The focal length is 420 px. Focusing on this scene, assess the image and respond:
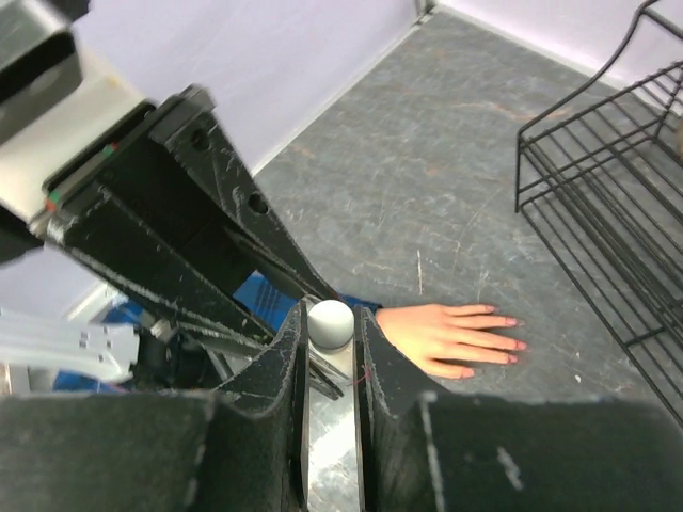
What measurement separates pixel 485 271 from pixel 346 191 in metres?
0.265

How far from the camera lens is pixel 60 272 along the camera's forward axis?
77.0cm

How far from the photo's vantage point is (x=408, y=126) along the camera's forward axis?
711mm

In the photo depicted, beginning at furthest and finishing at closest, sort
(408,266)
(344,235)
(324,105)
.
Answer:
(324,105), (344,235), (408,266)

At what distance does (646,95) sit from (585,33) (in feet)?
0.414

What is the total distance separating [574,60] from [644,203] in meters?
0.268

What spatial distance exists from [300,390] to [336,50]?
838mm

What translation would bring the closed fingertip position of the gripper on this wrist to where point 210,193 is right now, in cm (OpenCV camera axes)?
(-4.7, -4.5, 0.8)

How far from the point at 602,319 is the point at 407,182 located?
0.331 meters

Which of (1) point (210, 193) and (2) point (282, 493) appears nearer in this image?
(2) point (282, 493)

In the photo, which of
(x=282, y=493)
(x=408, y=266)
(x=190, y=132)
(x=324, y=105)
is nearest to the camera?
(x=282, y=493)

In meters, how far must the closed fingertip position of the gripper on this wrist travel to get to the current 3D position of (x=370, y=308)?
0.404

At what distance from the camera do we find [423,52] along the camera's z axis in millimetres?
769

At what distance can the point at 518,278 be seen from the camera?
544 mm

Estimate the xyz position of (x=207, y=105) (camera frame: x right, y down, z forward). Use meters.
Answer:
(-0.052, -0.060, 0.163)

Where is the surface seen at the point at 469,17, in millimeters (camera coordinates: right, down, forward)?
(239, -442, 764)

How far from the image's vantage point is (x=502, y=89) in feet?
2.205

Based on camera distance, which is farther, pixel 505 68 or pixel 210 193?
pixel 505 68

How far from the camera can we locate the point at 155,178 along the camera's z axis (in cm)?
15.6

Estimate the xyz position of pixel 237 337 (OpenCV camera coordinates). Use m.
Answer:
(-0.042, 0.033, 0.170)

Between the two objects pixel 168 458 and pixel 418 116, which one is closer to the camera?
pixel 168 458

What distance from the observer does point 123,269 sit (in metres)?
0.144

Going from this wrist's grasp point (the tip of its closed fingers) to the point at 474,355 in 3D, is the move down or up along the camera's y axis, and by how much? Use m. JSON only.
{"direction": "down", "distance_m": 0.098}

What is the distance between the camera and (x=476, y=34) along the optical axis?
74.0 cm

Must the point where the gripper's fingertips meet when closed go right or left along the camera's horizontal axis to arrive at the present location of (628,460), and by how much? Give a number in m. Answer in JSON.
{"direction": "right", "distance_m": 0.024}

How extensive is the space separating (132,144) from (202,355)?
0.544 meters

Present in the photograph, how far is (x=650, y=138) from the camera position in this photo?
54.4cm
